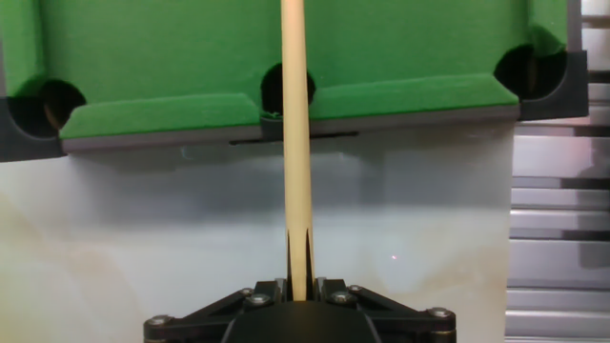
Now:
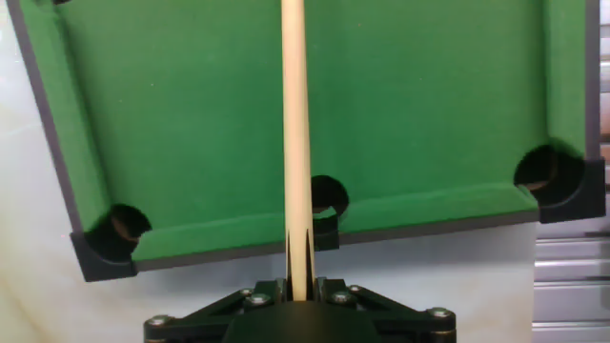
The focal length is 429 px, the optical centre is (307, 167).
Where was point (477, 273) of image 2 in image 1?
hidden
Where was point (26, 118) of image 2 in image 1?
out of view
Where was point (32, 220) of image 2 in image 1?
out of view
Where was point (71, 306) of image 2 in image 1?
out of view
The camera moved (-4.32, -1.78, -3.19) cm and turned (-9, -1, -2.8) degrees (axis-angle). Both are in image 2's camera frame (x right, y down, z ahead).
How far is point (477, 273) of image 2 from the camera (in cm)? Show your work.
In image 1: hidden, so can't triangulate
Estimated depth ≈ 38.2 cm
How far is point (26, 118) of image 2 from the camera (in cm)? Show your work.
In image 1: out of view, so can't triangulate
Estimated depth ≈ 36.6 cm
